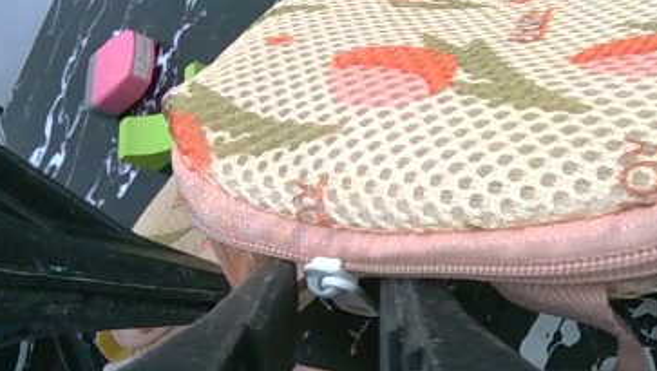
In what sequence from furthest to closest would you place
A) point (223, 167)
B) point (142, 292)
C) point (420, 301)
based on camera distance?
point (142, 292), point (223, 167), point (420, 301)

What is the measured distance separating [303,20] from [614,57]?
75 millimetres

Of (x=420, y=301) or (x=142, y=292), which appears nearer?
(x=420, y=301)

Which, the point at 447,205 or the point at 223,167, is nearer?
the point at 447,205

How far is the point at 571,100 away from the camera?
12.7cm

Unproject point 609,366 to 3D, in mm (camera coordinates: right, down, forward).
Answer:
(80, 52, 220)

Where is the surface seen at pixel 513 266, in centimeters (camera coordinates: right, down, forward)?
(2.8, 1.2, 11.8)

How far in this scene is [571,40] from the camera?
5.64 inches

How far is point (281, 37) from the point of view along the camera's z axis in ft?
0.579

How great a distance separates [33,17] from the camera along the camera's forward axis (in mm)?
714

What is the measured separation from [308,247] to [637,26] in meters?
0.072

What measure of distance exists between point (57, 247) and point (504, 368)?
0.104m

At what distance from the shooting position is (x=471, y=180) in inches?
4.86

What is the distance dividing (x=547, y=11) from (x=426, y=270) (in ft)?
0.216

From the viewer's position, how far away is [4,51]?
28.30 inches

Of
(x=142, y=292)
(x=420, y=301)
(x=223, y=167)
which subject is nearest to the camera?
(x=420, y=301)

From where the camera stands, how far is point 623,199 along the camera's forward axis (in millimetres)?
111

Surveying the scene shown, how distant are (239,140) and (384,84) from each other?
30 mm

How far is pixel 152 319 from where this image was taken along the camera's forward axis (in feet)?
0.565

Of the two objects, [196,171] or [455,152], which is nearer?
[455,152]

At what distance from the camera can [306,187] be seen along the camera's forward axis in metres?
0.136

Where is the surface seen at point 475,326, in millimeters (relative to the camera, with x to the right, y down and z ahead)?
(19, 18, 102)

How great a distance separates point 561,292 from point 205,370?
0.196ft
